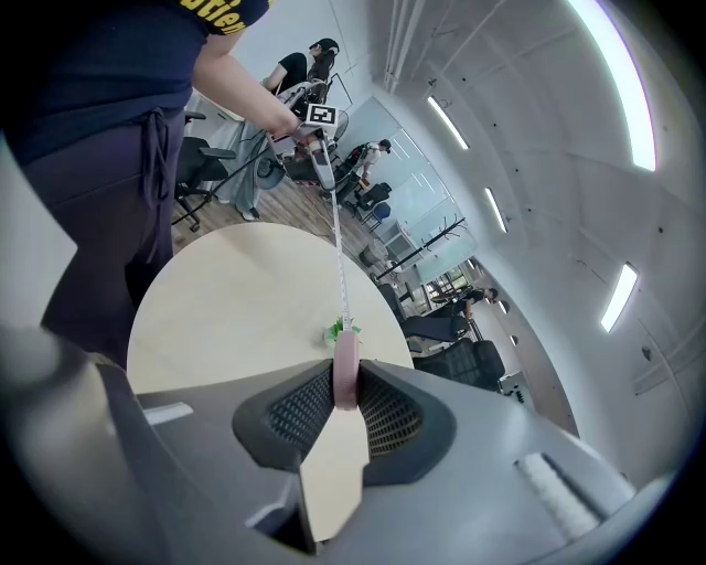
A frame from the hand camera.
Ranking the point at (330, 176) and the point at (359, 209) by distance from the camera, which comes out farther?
the point at (359, 209)
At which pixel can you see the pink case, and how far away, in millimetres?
(345, 370), 92 millimetres
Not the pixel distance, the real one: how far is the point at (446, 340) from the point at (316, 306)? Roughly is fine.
1262 millimetres
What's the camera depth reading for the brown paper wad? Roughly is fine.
I don't see any brown paper wad in this image.
